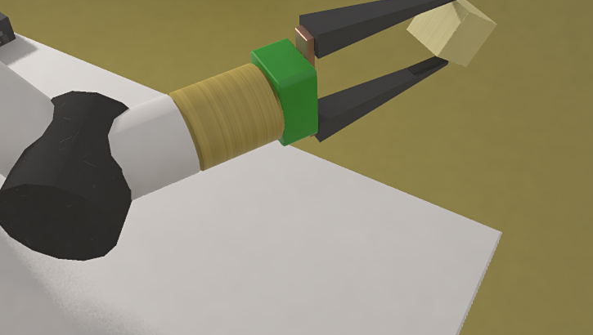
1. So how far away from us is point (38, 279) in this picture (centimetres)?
around 62 cm
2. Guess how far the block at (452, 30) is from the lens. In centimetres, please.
around 47 cm
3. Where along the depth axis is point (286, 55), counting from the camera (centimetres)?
around 44 cm
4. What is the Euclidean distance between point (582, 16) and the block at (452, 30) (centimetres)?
around 229 cm
